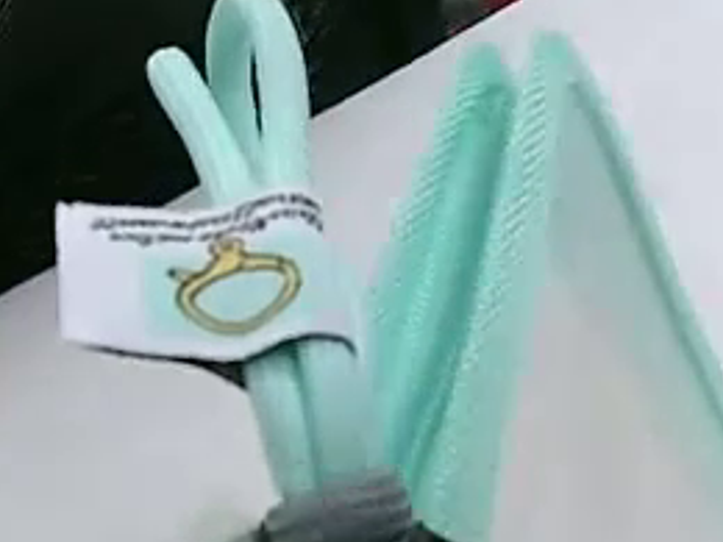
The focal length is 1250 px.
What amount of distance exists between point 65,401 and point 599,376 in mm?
195

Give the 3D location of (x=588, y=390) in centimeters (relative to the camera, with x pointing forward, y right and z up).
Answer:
(40.7, 7.4, -3.9)

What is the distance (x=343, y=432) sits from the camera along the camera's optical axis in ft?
0.444

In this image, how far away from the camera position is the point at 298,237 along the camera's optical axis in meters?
0.141

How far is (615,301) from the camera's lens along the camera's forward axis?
42.8cm

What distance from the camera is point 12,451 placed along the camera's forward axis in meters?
0.452

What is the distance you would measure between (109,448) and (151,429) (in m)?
0.016

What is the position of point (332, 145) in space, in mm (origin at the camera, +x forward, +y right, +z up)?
(516, -12, 51)

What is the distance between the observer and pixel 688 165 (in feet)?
1.511

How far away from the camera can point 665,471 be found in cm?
38.1

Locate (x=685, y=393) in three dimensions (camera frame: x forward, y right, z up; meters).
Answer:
(0.397, 0.103, -0.039)

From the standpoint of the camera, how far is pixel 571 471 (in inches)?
15.32

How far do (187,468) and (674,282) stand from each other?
177 mm

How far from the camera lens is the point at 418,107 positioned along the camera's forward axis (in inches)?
20.42

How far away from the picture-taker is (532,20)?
536 mm

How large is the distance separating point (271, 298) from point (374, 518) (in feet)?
0.087
